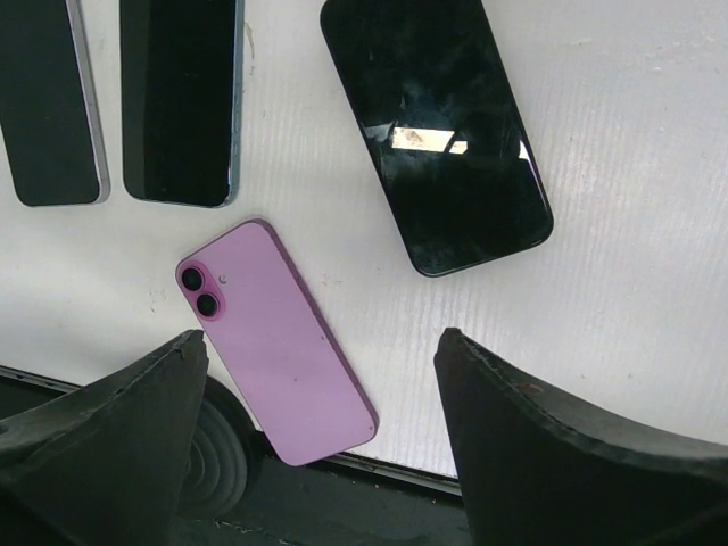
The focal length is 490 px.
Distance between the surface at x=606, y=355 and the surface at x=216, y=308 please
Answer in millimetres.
They're about 214 millimetres apart.

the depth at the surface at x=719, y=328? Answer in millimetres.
The camera is 240 millimetres from the surface at x=719, y=328.

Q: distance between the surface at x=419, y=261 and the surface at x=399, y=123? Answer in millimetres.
~70 millimetres

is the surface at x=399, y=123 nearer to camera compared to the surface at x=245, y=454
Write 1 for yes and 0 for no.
1

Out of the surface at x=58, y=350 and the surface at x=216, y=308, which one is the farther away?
The surface at x=58, y=350 is more distant.

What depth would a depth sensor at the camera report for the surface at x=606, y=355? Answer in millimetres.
254 millimetres, roughly.

